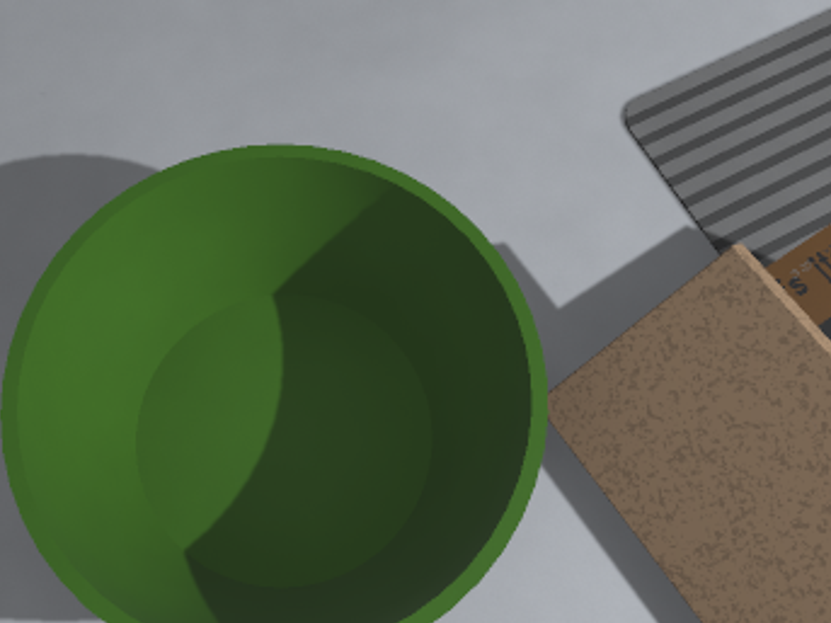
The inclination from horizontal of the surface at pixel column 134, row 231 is 75°.
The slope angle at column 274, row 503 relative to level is 0°.
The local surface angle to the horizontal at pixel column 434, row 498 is 67°.
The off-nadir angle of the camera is 21°.
